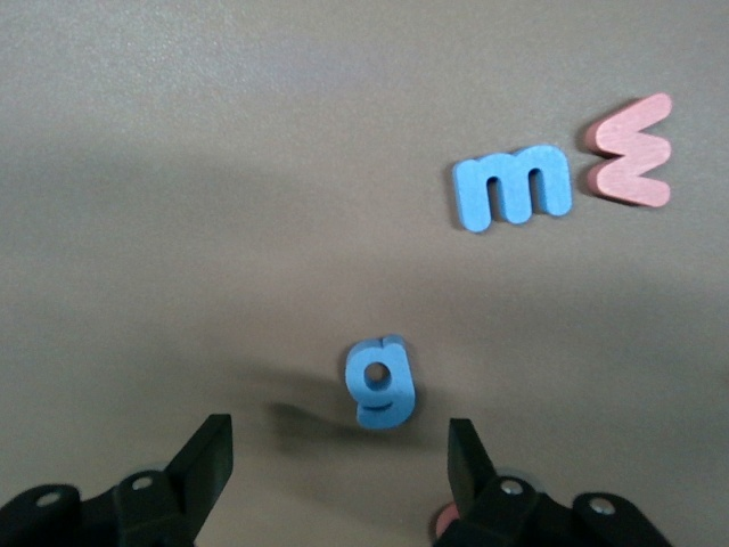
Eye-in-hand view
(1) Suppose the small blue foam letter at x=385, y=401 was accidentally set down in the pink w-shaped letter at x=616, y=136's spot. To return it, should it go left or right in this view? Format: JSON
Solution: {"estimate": "left"}
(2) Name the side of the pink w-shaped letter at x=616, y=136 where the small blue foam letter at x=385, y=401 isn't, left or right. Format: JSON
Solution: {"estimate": "right"}
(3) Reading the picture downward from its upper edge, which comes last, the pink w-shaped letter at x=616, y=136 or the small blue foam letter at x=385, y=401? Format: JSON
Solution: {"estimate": "the small blue foam letter"}
